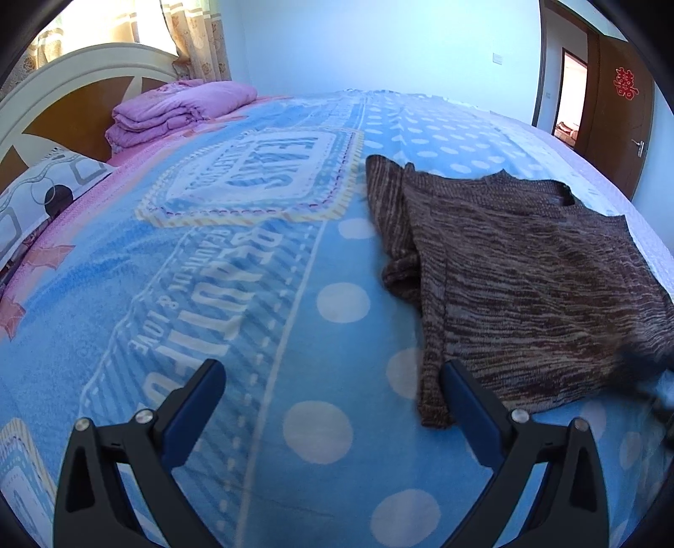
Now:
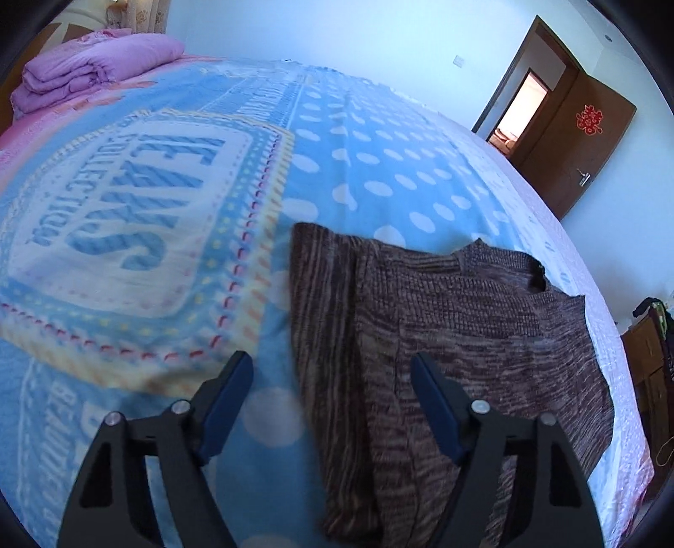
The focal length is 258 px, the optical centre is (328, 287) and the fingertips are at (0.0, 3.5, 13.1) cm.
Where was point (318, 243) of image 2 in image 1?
[379, 162]
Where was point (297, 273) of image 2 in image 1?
[369, 174]
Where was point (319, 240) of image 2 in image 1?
[380, 161]
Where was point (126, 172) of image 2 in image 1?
[254, 157]
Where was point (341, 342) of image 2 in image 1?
[396, 196]
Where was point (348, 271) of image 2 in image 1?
[398, 173]
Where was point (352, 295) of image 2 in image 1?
[401, 181]
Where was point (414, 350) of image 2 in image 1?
[444, 205]
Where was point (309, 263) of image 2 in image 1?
[375, 169]
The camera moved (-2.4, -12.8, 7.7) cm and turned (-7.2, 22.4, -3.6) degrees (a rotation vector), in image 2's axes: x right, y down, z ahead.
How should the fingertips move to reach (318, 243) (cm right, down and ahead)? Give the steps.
Same point in image 1: (379, 162)
Lens distortion: too large to triangulate
Depth ≈ 14.2 cm
Right of the camera = (x - centre x) · depth / focal length = (318 - 328) · 14.2 / 258 = -0.6 cm
Down from the camera = (y - centre y) · depth / focal length = (243 - 287) · 14.2 / 258 = -2.4 cm
From the fingertips = (right, down, depth) - fingertips = (-0.6, -2.4, 14.2) - (0.0, 3.5, 13.1) = (-0.6, -5.9, 1.1) cm
Is that point where the fingertips would close? no
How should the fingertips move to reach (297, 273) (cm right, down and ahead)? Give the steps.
Same point in image 1: (369, 174)
Lens distortion: too large to triangulate
Depth ≈ 13.6 cm
Right of the camera = (x - centre x) · depth / focal length = (297 - 328) · 13.6 / 258 = -1.6 cm
Down from the camera = (y - centre y) · depth / focal length = (273 - 287) · 13.6 / 258 = -0.7 cm
From the fingertips = (right, down, depth) - fingertips = (-1.6, -0.7, 13.6) - (0.0, 3.5, 13.1) = (-1.6, -4.2, 0.5) cm
Is that point where the fingertips would close? no
